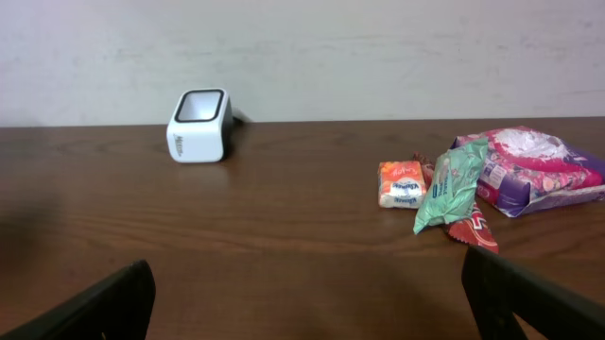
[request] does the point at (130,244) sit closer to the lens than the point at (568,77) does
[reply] yes
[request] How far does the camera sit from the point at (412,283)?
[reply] approximately 11.1 inches
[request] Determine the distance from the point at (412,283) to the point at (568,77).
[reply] approximately 20.3 inches
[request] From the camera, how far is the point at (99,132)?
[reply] approximately 24.7 inches
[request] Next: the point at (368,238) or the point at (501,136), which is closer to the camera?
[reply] the point at (368,238)
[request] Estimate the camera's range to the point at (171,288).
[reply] approximately 11.5 inches
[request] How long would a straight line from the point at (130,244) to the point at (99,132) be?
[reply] approximately 15.4 inches
